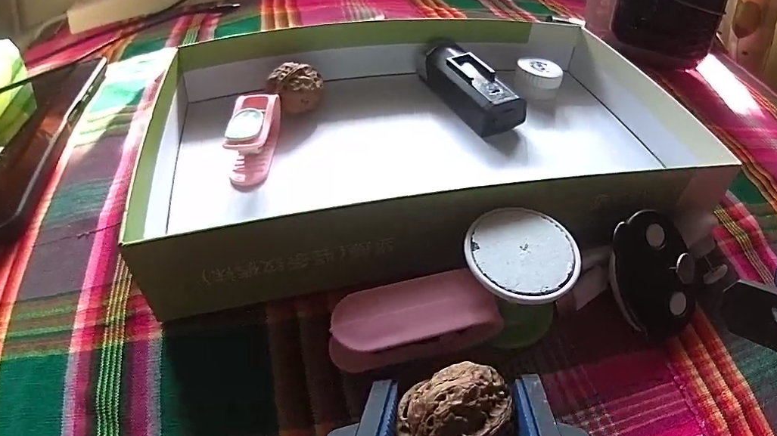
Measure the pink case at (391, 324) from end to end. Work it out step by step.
True span ≈ 4.4 cm
Edge pixels: (331, 338), (495, 301)
Span in the image = √((495 − 331)² + (338 − 301)²) = 168 px
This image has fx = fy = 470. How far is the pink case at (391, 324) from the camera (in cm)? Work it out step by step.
Distance = focal length × true span / span in the image = 470 × 4.4 / 168 = 12.3 cm
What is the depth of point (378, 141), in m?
0.202
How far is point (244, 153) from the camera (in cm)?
17.8
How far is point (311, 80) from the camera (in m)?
0.197
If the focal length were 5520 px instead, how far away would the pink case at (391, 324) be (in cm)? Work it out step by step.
Distance = focal length × true span / span in the image = 5520 × 4.4 / 168 = 144.6 cm
